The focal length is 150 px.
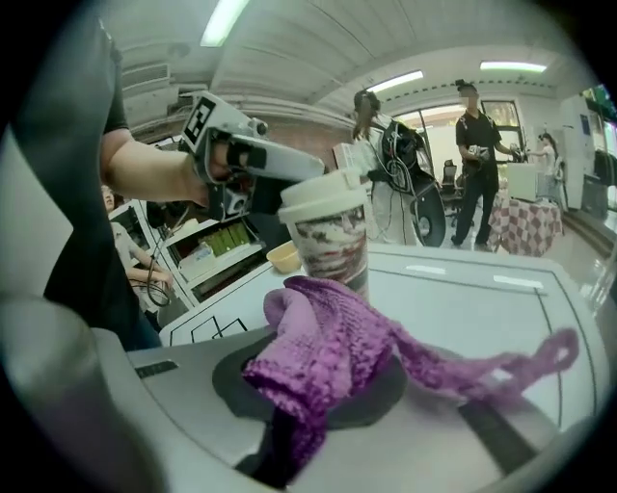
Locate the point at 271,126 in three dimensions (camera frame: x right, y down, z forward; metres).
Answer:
(-0.752, -2.354, 2.249)

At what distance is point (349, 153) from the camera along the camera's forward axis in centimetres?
335.5

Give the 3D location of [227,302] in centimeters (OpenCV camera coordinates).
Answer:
(-22.3, 14.1, 34.6)

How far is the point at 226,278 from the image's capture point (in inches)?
82.66

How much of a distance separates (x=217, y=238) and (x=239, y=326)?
1.683 meters

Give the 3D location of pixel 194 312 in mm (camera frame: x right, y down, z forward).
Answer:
(-335, 180, 337)

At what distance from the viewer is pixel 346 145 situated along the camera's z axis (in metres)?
3.269

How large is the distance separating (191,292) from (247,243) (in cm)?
87.8

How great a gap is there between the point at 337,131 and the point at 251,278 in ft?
15.766

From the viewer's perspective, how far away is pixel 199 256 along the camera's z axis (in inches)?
48.67

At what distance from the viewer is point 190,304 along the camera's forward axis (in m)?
1.184

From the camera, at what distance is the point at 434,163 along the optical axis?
3028mm

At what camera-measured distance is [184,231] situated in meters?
1.148

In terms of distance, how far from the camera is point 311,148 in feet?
9.750

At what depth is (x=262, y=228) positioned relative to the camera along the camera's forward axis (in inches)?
60.48

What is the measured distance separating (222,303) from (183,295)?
1.279m
